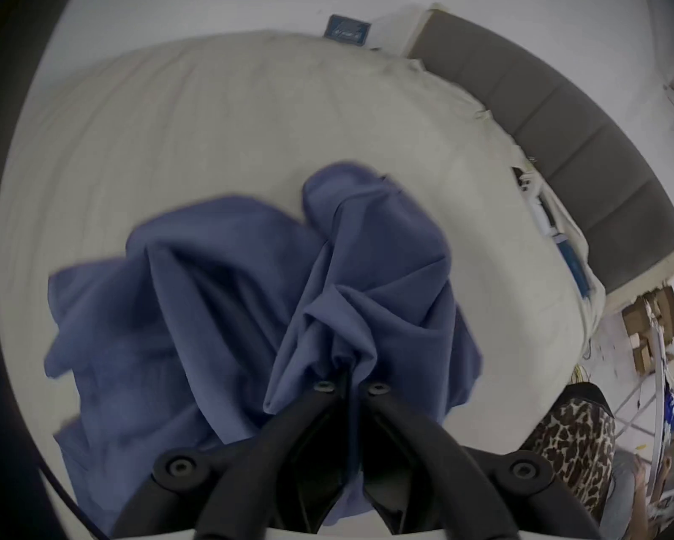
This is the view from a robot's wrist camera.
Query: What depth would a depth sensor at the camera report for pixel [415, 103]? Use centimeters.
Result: 33.9 centimetres.
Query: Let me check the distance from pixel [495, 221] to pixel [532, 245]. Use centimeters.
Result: 8.9 centimetres.
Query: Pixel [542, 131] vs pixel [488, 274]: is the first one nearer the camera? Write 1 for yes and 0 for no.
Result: 0
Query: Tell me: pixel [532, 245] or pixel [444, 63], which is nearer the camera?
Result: Pixel [532, 245].
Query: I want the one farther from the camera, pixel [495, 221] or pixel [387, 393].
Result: Pixel [495, 221].
